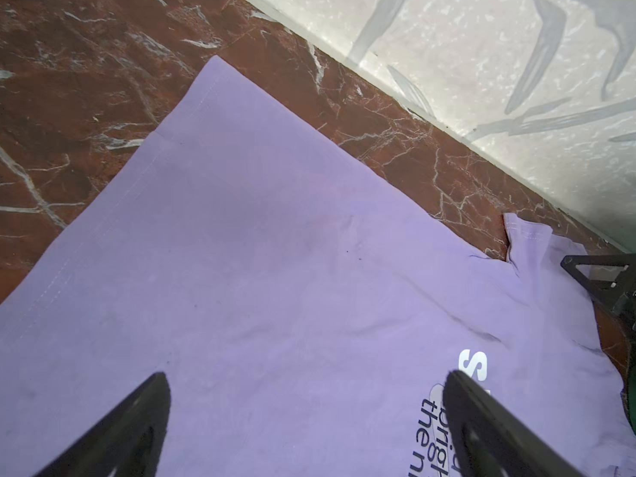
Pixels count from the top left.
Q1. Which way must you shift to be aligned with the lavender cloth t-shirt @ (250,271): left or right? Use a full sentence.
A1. To bring the tool in line with the lavender cloth t-shirt @ (250,271), nudge it left.

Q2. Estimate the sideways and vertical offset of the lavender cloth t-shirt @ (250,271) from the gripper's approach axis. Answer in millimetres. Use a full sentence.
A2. To line the gripper up with the lavender cloth t-shirt @ (250,271) in its own frame, it should move 44 mm to the left and 48 mm down.

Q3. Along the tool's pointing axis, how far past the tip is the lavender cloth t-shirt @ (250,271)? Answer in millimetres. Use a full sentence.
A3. For the fingertips to be even with the lavender cloth t-shirt @ (250,271), the arm must advance 132 mm.

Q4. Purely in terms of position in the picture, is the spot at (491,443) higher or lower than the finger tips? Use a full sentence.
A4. In the picture, the spot at (491,443) appears lower than the finger tips.

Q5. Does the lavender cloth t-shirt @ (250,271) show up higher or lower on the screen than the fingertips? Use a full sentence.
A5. In the picture, the lavender cloth t-shirt @ (250,271) appears higher than the fingertips.

